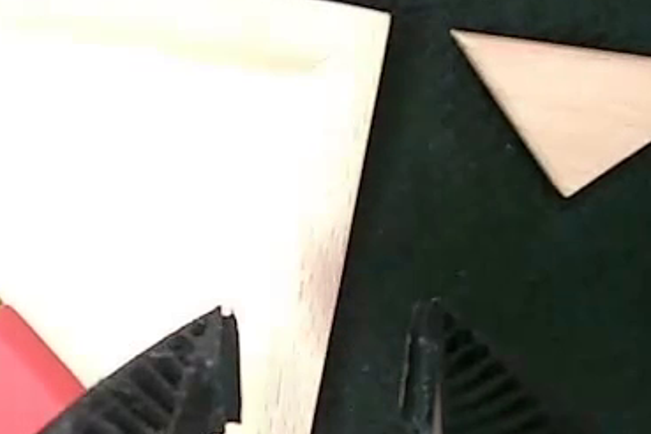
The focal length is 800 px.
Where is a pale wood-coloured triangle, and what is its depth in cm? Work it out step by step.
Location: (593, 103)
Opposite edges: (580, 189), (599, 50)
Apparent span = √((599 - 580)² + (189 - 50)²) = 140 px
Actual span ≈ 2.3 cm
Depth = focal length · actual span / apparent span = 800 · 2.3 / 140 = 13.1 cm
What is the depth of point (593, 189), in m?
0.14
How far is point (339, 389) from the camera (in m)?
0.15
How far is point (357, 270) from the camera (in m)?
0.15
